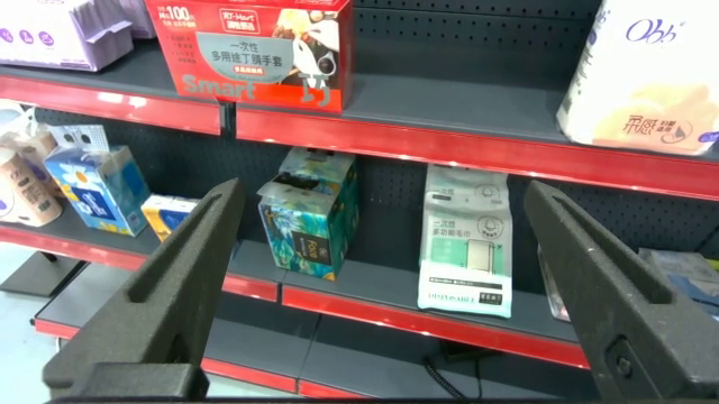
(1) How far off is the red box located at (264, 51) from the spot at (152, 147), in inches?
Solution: 24.3 in.
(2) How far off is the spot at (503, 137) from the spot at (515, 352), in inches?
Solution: 17.1 in.
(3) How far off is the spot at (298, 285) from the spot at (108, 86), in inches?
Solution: 17.3 in.
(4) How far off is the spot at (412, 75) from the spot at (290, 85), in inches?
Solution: 7.7 in.
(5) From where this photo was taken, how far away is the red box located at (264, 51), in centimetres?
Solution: 42.3 cm.
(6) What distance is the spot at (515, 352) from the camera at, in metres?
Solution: 0.662 m.
